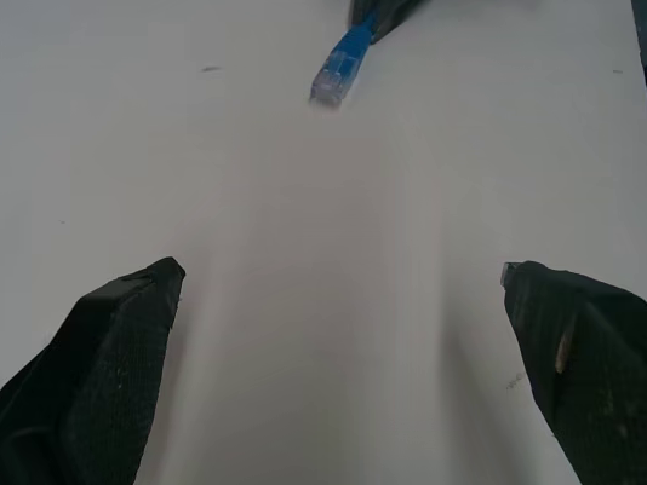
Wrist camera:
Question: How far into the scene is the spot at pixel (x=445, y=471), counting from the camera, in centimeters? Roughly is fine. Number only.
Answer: 12

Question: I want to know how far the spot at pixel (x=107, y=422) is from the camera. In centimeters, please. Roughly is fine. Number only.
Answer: 7

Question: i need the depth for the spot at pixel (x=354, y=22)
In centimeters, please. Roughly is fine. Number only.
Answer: 19

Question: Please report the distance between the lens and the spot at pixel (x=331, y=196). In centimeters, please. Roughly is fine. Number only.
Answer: 16

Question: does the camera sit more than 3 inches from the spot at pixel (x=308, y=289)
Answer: yes

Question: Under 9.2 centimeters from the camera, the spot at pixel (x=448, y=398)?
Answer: no

